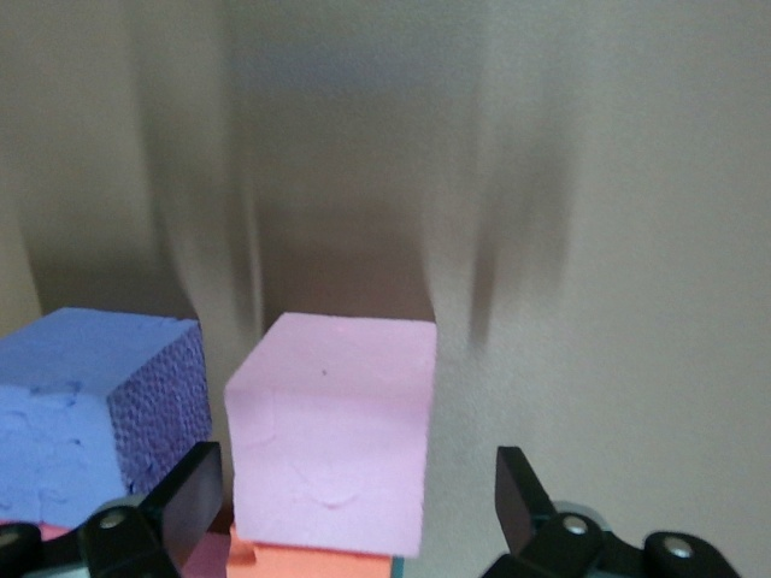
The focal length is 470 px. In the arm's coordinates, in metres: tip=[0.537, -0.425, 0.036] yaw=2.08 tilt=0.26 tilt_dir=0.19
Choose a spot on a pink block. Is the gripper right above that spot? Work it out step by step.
Pink block: at (328, 403)
Where the gripper would land: (359, 470)
Error right in the image ≈ -0.005 m
Error up in the image ≈ 0.041 m
Image right, in the arm's axes = (cos(yaw), sin(yaw)) = (cos(2.08), sin(2.08)) = (-0.487, 0.873)
Image up, in the arm's axes = (-sin(yaw), cos(yaw)) = (-0.873, -0.487)
Move = error right × image right + error up × image up = -0.005 × (-0.487, 0.873) + 0.041 × (-0.873, -0.487) = (-0.033, -0.024) m
Target = tip + move = (0.537, -0.425) + (-0.033, -0.024) = (0.504, -0.449) m
Distance to move = √((-0.033)² + (-0.024)²) = 0.041 m
Lined up (within 0.02 m)? 0.041 ≥ 0.02, so no
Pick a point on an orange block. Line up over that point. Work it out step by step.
Orange block: at (253, 560)
Where the gripper would land: (359, 470)
Error right in the image ≈ -0.036 m
Error up in the image ≈ -0.026 m
Image right, in the arm's axes = (cos(yaw), sin(yaw)) = (cos(2.08), sin(2.08)) = (-0.487, 0.873)
Image up, in the arm's axes = (-sin(yaw), cos(yaw)) = (-0.873, -0.487)
Move = error right × image right + error up × image up = -0.036 × (-0.487, 0.873) + (-0.026) × (-0.873, -0.487) = (0.040, -0.019) m
Target = tip + move = (0.537, -0.425) + (0.040, -0.019) = (0.577, -0.444) m
Distance to move = √(0.040² + (-0.019)²) = 0.044 m
Lined up before moving (within 0.02 m)? 0.044 ≥ 0.02, so no
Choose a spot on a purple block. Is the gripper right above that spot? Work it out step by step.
Purple block: at (105, 402)
Where the gripper would land: (359, 470)
Error right in the image ≈ -0.075 m
Error up in the image ≈ 0.035 m
Image right, in the arm's axes = (cos(yaw), sin(yaw)) = (cos(2.08), sin(2.08)) = (-0.487, 0.873)
Image up, in the arm's axes = (-sin(yaw), cos(yaw)) = (-0.873, -0.487)
Move = error right × image right + error up × image up = -0.075 × (-0.487, 0.873) + 0.035 × (-0.873, -0.487) = (0.006, -0.083) m
Target = tip + move = (0.537, -0.425) + (0.006, -0.083) = (0.543, -0.508) m
Distance to move = √(0.006² + (-0.083)²) = 0.083 m
Lined up (within 0.02 m)? 0.083 ≥ 0.02, so no
